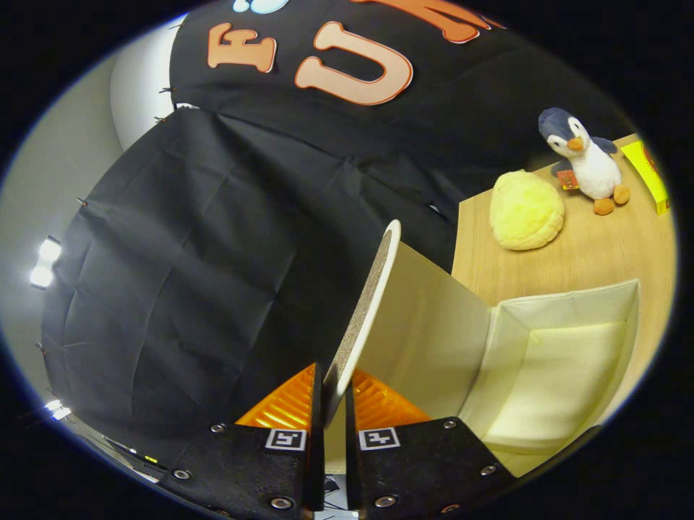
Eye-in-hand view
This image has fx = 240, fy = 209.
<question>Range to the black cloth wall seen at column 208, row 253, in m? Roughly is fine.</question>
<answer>about 0.72 m</answer>
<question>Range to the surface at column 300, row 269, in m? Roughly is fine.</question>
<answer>about 0.84 m</answer>
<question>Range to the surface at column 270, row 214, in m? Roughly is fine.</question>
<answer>about 0.83 m</answer>
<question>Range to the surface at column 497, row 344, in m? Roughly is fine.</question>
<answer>about 0.22 m</answer>
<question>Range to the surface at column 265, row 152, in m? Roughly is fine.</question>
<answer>about 0.85 m</answer>
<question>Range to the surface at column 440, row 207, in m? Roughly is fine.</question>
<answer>about 0.89 m</answer>
